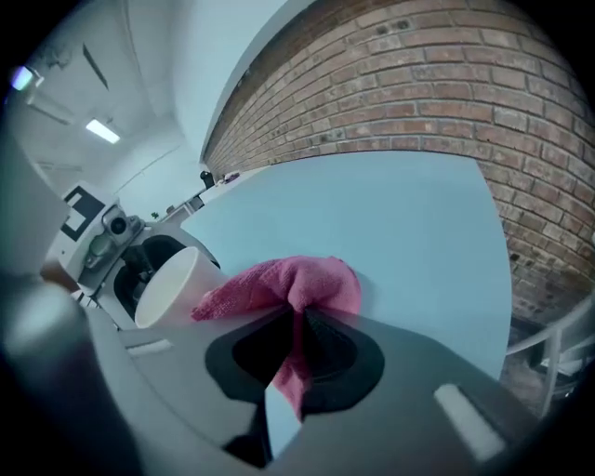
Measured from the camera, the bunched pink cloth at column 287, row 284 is 4.1 in away.
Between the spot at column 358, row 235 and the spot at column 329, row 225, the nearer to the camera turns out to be the spot at column 358, row 235.
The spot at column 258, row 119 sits 30.9 in from the camera.
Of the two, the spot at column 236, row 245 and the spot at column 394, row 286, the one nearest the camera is the spot at column 394, row 286.
